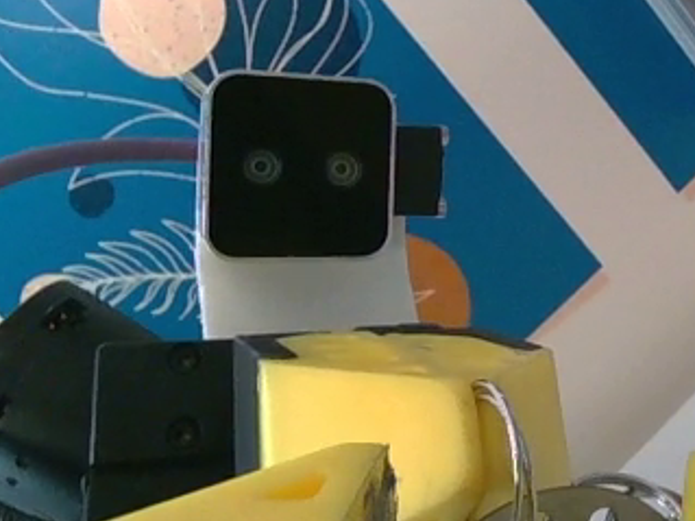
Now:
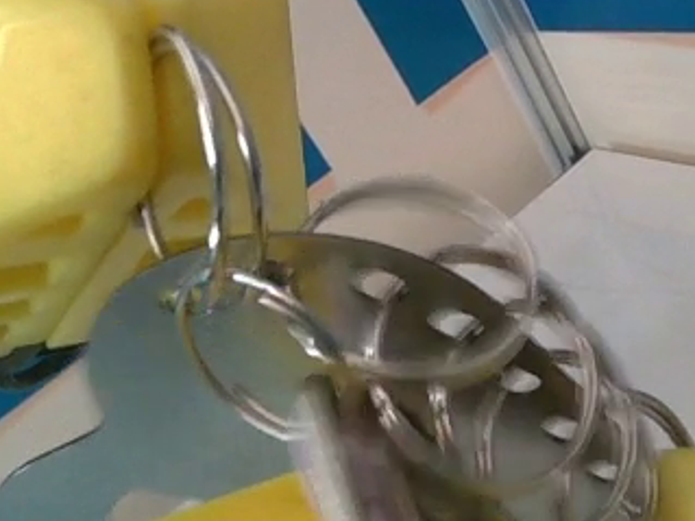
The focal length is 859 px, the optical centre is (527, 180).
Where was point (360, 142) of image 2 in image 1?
[627, 239]
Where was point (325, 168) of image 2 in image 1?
[596, 265]
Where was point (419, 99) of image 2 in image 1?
[679, 186]
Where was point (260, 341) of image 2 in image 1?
moved
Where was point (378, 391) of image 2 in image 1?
moved
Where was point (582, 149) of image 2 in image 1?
out of view
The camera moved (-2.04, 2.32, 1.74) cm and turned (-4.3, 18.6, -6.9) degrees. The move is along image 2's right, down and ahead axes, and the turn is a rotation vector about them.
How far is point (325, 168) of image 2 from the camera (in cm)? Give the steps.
In image 1: (596, 265)
Lens distortion: small
Without the rotation = (596, 265) rotated by (4.3, -18.6, 6.9) degrees = (306, 192)
Disparity in y = 192 - 168 = 24 px
Pixels from centre = 192 - 180 = 12 px
Depth = (focal length * move down - pixels from centre * move ahead) / disparity = (859 * 2.32 - 12 * 1.74) / 24 = (1992.88 - 20.88) / 24 = 1972 / 24 = 82.2 cm
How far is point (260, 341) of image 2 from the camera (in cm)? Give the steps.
In image 1: it moved, so can't triangulate
Depth by eye ≈ 7.6 cm
